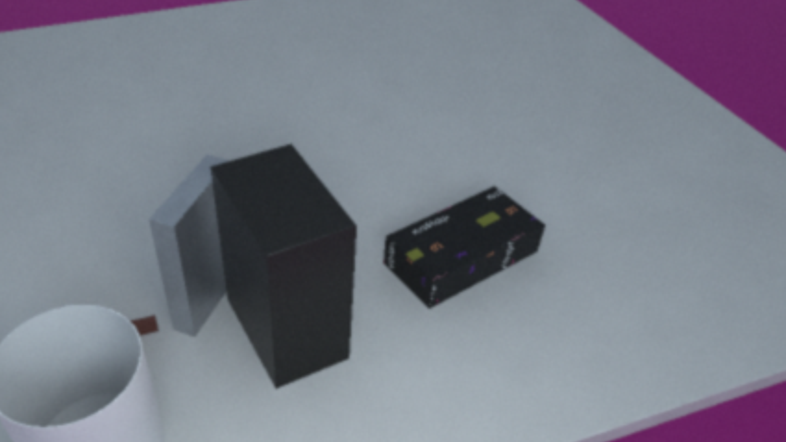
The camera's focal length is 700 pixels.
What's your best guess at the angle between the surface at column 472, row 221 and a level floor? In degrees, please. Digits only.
0
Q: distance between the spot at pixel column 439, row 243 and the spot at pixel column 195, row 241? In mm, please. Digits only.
303
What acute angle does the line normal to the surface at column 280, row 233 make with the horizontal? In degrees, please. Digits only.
90
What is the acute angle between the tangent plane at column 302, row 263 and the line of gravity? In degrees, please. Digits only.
0
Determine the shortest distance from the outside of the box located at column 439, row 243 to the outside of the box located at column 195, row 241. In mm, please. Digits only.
182
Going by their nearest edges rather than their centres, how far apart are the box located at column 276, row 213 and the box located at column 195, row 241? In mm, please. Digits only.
7
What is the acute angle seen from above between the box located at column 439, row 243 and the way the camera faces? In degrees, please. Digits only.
49
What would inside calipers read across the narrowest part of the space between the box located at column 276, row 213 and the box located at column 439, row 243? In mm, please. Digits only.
111
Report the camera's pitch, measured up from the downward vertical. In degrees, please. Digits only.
48
